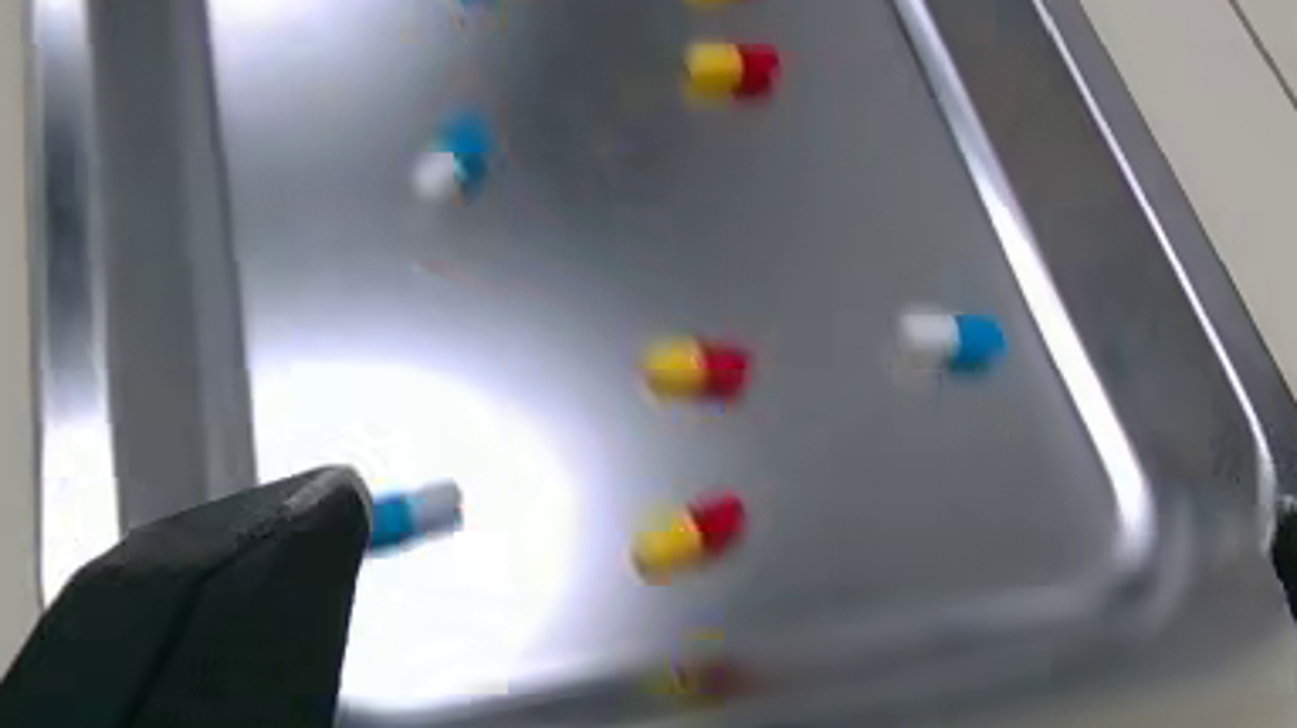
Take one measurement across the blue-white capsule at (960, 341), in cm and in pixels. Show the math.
Physical size ≈ 2.1 cm
Edge pixels: (897, 333), (1004, 348)
Size in the image = √((1004 − 897)² + (348 − 333)²) = 108 px
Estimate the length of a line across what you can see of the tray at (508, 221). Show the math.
Physical size ≈ 20.4 cm
Edge pixels: (42, 233), (1183, 204)
Size in the image = √((1183 − 42)² + (233 − 204)²) = 1141 px
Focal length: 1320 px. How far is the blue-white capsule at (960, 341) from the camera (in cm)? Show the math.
Depth = focal length × physical size / size in the image = 1320 × 2.1 / 108 = 25.7 cm
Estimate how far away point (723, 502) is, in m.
0.23
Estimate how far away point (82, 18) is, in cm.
22.9
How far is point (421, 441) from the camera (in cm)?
22.7
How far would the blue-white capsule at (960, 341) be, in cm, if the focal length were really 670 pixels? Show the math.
Depth = focal length × physical size / size in the image = 670 × 2.1 / 108 = 13.0 cm
